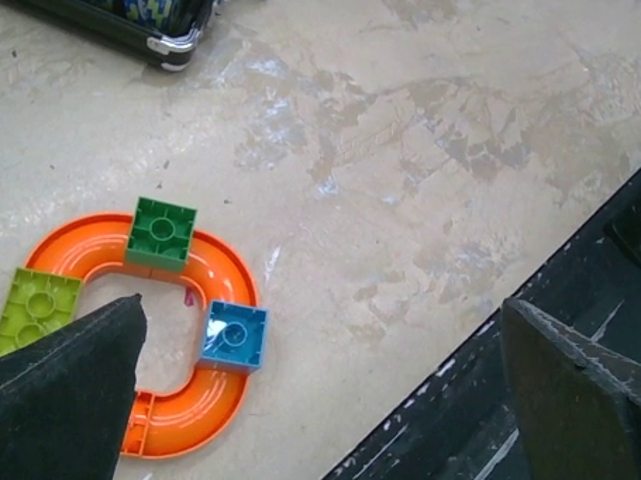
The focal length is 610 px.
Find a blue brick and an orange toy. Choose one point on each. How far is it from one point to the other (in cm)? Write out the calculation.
Blue brick: pixel (234, 323), depth ≈ 32.0 cm
Orange toy: pixel (181, 418), depth ≈ 31.1 cm
Gap in the image plane ≈ 5.5 cm
Depth gap = 32.0 − 31.1 = 0.9 cm
Total distance = √(gap in the image plane² + depth gap²) = √(5.5² + 0.9²) = 5.6 cm
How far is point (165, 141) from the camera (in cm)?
38.6
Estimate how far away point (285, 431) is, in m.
0.34
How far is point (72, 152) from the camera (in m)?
0.36
